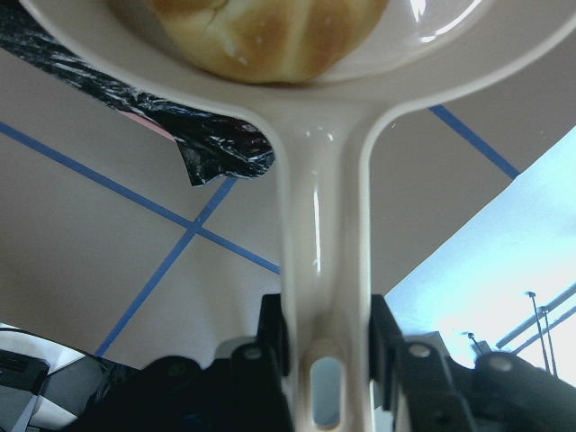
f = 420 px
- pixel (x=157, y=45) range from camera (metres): 0.180
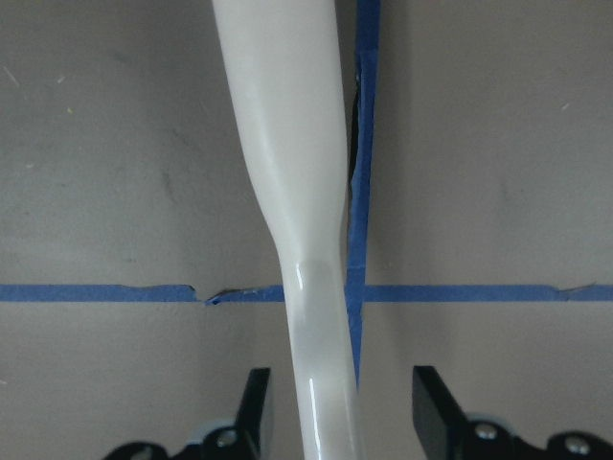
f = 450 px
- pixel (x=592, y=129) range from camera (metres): 0.207
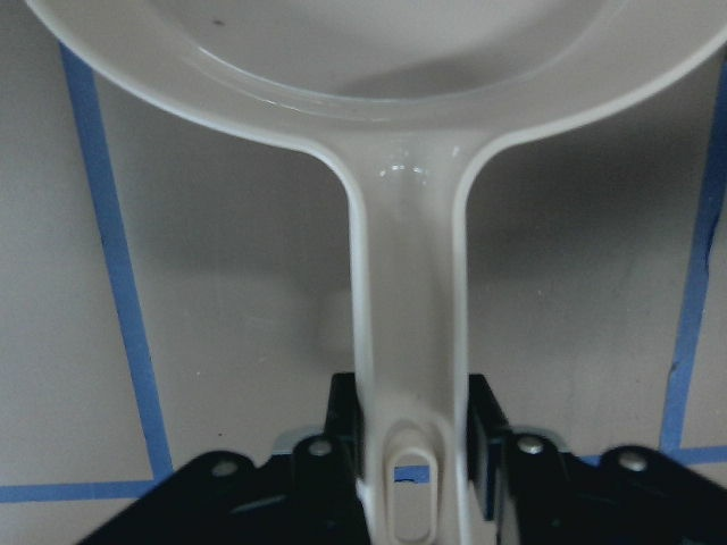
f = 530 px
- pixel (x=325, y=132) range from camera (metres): 0.151
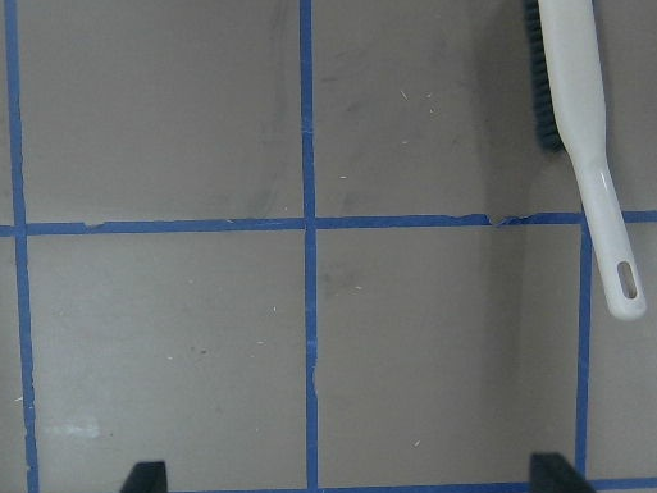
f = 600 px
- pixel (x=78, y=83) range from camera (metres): 0.483
